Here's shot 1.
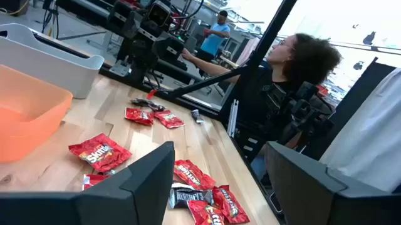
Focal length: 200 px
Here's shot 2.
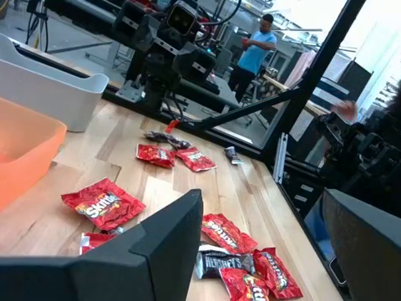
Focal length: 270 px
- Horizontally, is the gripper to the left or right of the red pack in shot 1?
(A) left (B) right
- B
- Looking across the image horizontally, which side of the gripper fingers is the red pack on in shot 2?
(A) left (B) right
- A
